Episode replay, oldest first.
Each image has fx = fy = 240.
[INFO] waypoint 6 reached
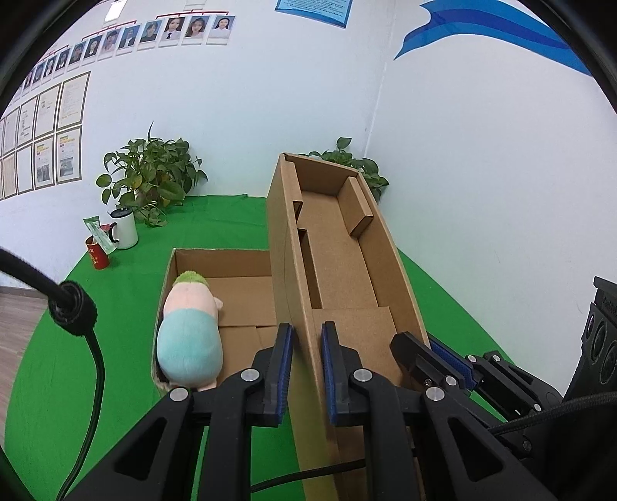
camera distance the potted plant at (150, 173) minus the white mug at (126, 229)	17.8cm
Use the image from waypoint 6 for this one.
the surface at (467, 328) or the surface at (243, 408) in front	the surface at (243, 408)
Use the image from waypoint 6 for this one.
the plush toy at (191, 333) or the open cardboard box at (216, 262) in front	the plush toy
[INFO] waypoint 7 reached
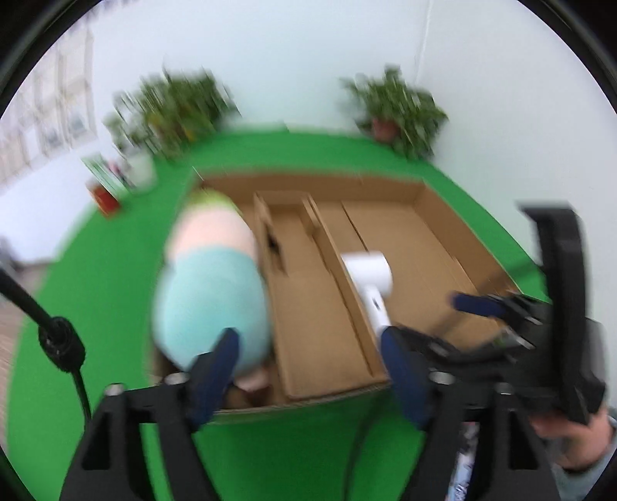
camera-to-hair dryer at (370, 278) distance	26.0cm
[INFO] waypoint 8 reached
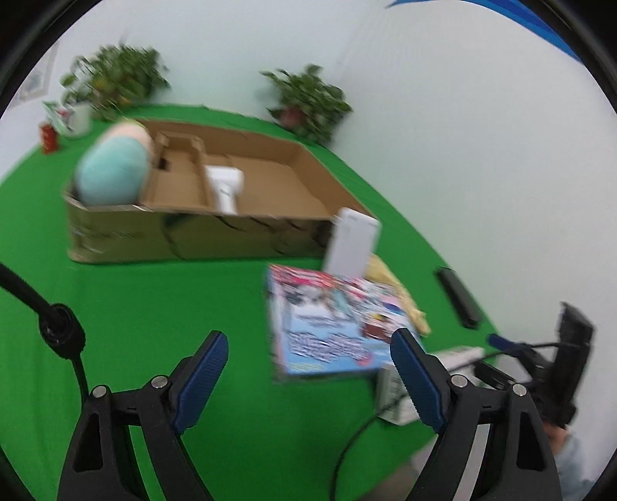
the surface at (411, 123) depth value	69.8cm
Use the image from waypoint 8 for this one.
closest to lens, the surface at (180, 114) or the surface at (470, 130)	the surface at (470, 130)
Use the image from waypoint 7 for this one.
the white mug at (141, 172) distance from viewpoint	42.4cm
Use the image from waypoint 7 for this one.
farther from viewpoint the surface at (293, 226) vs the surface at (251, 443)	the surface at (293, 226)
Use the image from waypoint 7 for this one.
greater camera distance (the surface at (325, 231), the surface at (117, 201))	the surface at (117, 201)
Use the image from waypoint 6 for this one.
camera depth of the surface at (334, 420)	6.4cm
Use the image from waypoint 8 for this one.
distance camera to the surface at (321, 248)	35.0cm
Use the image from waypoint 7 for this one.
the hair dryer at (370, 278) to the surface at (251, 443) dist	21.6cm
